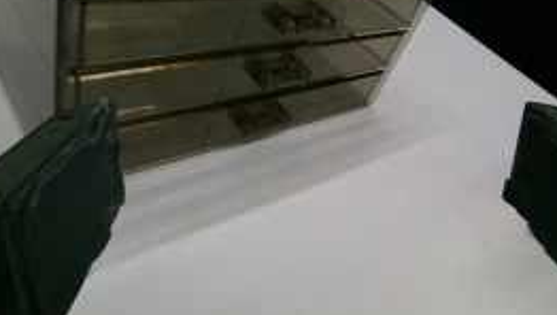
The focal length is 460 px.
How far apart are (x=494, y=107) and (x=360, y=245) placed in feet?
0.819

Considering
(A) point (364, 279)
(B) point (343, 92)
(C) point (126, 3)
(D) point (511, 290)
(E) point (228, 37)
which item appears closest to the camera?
(C) point (126, 3)

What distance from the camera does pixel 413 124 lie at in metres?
0.355

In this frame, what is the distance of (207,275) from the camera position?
21.1 cm

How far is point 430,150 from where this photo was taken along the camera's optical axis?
0.339 metres

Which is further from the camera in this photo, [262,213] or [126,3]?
[262,213]

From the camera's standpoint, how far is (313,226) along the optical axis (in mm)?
252

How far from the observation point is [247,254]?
0.742ft

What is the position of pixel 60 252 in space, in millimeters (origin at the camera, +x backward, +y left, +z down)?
(-73, 34, 15)

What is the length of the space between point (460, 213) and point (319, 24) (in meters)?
0.157

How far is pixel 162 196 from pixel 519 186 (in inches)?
6.93

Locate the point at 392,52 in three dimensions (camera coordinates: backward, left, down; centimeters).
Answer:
(-31.2, -7.8, -7.3)

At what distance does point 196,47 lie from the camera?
202 millimetres

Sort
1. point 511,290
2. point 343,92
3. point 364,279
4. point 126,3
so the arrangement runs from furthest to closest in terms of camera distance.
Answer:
point 343,92 → point 511,290 → point 364,279 → point 126,3

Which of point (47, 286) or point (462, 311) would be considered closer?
point (47, 286)

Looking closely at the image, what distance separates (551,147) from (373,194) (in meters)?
0.202

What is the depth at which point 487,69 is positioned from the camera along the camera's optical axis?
0.483 m

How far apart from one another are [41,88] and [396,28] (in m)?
0.211

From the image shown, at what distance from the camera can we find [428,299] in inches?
9.61

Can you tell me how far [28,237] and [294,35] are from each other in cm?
18.3

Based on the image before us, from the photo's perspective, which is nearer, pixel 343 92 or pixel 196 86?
pixel 196 86

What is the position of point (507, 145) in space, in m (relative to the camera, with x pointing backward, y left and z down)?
(-0.382, -0.192, -0.010)

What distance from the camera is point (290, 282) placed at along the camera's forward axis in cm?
22.3
